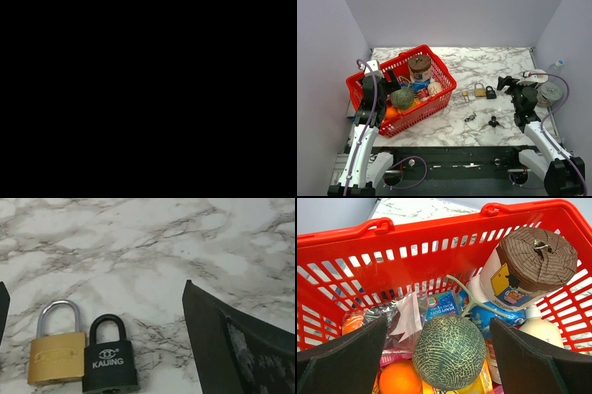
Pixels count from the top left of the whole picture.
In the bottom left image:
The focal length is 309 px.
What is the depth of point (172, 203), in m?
0.460
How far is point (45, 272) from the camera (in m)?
0.436
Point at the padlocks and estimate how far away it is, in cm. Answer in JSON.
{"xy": [109, 366], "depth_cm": 31.0}
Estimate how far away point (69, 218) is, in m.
0.493
